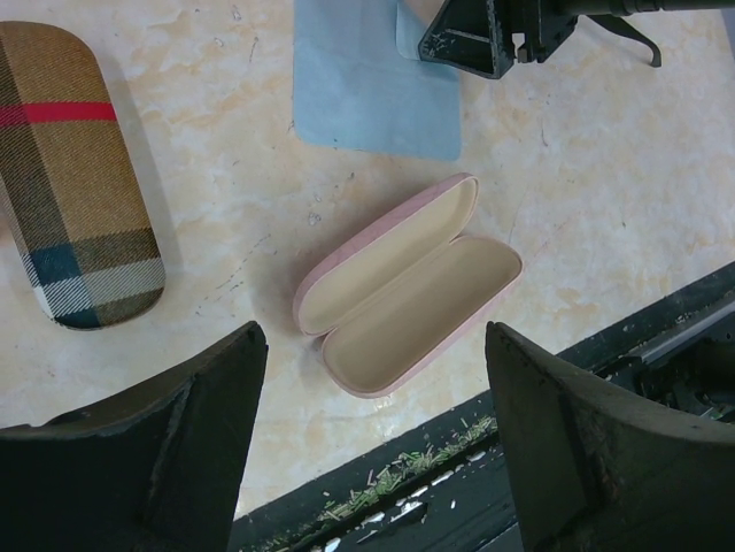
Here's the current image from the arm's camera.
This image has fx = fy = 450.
end effector tip to the brown plaid case at column 70, row 192 distance: 174 millimeters.
sideways move to the oblong pink case at column 402, row 290: 19 millimeters right.
forward distance from the fingertips along the tool axis to the pale blue cloth at column 365, row 98: 234 millimeters.
the pale blue cloth at column 365, row 98 left/right from fingers: 9 millimeters left.
